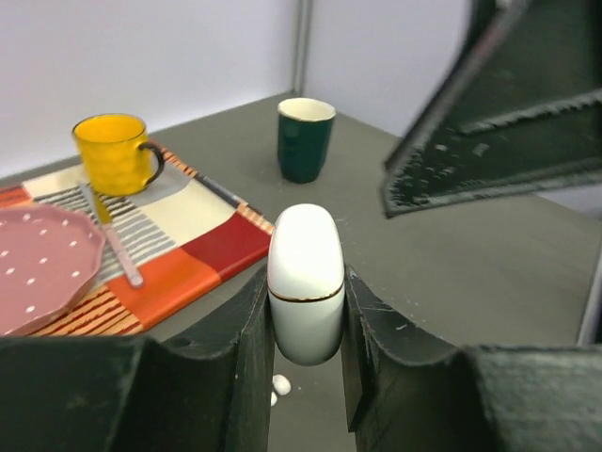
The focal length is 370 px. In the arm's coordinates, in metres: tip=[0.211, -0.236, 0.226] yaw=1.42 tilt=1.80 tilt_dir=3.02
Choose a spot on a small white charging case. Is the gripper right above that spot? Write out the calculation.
Small white charging case: at (306, 273)
Spot straight below the gripper: (308, 273)
Gap right in the picture: about -0.003 m
Gap up in the picture: about -0.033 m
Picture right, in the arm's axes = (cos(yaw), sin(yaw)) = (cos(1.42), sin(1.42)) = (0.150, 0.989)
Picture up, in the arm's axes = (-sin(yaw), cos(yaw)) = (-0.989, 0.150)
Move = gap right * picture right + gap up * picture up = -0.003 * (0.150, 0.989) + (-0.033) * (-0.989, 0.150) = (0.032, -0.008) m
New position = tip + move = (0.211, -0.236) + (0.032, -0.008) = (0.243, -0.244) m
Length of the move = sqrt(0.032^2 + (-0.008)^2) = 0.033 m
Lined up (within 0.02 m)? 0.033 >= 0.02, so no
